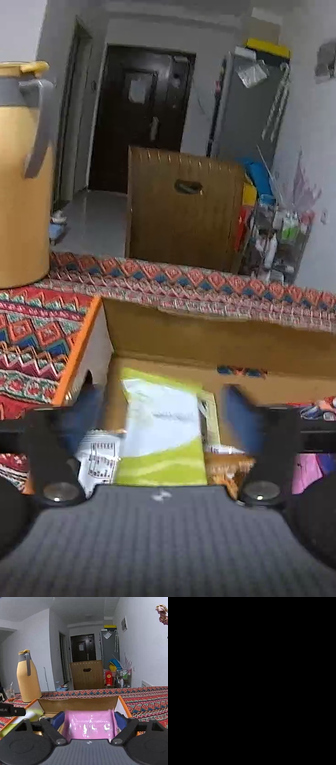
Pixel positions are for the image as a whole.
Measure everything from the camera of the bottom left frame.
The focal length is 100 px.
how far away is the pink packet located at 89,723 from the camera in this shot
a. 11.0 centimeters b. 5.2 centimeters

a. 11.0 centimeters

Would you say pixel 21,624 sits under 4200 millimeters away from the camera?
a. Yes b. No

a. Yes

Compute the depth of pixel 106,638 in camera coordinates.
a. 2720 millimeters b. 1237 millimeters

a. 2720 millimeters

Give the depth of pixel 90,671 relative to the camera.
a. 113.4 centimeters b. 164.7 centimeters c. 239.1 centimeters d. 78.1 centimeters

a. 113.4 centimeters

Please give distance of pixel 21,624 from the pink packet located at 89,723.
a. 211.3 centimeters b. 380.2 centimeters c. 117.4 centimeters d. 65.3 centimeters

b. 380.2 centimeters

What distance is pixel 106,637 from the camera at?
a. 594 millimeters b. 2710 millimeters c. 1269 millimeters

b. 2710 millimeters

